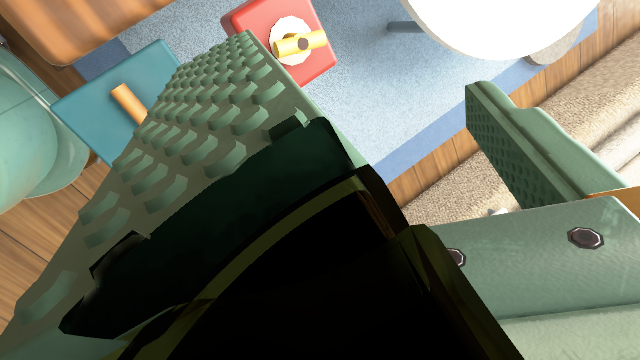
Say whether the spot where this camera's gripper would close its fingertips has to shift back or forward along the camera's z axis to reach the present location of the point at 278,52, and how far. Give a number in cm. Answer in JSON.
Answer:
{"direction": "forward", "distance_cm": 29.4}

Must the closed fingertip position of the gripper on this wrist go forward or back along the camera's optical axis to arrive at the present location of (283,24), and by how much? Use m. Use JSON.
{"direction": "forward", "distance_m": 0.330}

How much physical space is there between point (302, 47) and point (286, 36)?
42 millimetres

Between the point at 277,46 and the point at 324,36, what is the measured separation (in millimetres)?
68

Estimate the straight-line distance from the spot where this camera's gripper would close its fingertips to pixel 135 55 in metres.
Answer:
0.502

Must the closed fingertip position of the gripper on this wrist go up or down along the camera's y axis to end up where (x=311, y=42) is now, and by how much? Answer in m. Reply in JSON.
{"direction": "up", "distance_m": 0.167}

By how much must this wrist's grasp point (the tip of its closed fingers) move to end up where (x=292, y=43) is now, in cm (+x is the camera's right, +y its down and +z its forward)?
(-4.4, -16.2, 29.4)

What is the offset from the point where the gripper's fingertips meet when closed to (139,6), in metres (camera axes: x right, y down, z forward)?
(-0.262, -0.225, 0.322)

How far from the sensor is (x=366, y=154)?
1.649 meters

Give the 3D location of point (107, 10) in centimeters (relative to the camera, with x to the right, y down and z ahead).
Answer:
(-29.1, -23.2, 46.0)

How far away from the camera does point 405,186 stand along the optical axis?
6.119 ft

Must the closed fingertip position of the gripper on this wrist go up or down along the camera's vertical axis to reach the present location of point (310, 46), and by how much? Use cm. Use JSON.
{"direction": "up", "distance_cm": 16.2}

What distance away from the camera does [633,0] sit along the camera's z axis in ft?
6.595

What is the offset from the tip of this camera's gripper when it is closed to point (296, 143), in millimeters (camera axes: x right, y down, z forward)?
(-9, 17, -125)

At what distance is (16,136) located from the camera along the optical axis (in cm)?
73.9

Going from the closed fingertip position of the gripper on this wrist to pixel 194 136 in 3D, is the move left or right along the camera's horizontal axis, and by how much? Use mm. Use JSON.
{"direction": "left", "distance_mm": 18}

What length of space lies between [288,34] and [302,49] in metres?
0.043

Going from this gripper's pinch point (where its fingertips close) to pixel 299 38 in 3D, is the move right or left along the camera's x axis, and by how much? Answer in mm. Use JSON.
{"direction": "left", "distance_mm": 35}

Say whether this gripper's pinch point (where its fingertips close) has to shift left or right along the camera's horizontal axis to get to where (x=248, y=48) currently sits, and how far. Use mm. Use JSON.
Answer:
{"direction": "left", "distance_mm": 18}

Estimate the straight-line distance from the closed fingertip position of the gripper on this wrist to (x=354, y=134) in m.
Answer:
1.448
